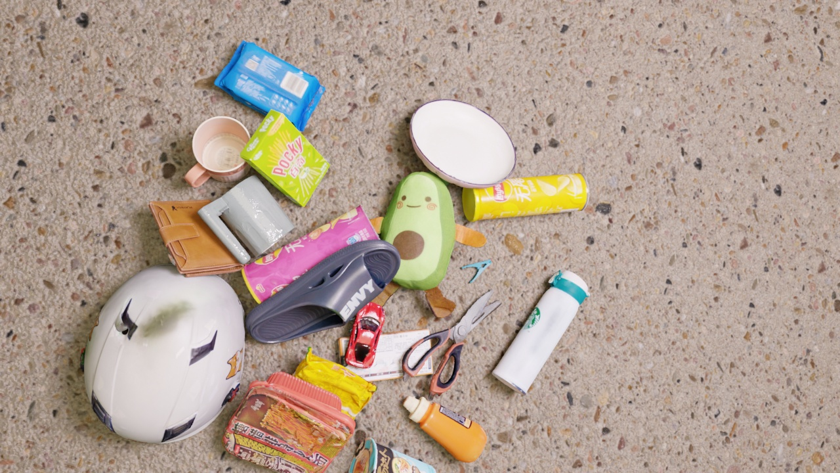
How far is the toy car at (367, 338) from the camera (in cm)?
96.5
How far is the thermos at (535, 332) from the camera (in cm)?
104.3
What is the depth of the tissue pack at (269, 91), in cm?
97.6
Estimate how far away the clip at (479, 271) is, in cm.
105.3
